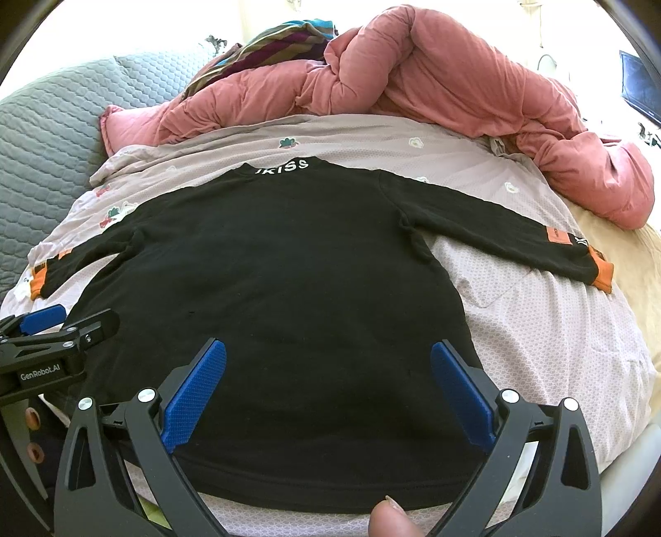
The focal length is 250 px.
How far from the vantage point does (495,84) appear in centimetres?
32.6

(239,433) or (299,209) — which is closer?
(239,433)

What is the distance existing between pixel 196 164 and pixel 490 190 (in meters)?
0.629

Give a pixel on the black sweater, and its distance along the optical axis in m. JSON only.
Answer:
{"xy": [269, 289], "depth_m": 0.223}

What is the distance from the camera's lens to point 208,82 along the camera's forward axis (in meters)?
0.549

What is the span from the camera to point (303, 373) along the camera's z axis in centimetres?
16.3

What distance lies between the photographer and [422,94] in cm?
49.9

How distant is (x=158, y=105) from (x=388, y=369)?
1.153m

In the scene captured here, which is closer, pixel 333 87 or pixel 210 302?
pixel 210 302

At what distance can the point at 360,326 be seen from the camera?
0.187 metres

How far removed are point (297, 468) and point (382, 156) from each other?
1.591 feet

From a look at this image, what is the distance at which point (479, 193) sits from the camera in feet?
1.142

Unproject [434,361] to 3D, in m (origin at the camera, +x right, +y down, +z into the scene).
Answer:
(0.050, 0.042, 0.106)

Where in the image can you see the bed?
[558,351]

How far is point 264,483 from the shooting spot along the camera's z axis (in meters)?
0.109

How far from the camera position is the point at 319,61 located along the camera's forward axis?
0.550 metres

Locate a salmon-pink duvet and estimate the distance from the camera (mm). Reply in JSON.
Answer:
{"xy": [434, 87], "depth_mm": 460}

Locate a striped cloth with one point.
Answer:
(273, 46)

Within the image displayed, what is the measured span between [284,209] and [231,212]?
0.079 m

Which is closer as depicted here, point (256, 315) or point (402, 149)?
point (256, 315)

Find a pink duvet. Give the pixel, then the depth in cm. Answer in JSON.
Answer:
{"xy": [455, 83], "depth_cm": 39.8}

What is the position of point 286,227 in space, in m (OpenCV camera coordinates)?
(-0.050, -0.052, 0.295)
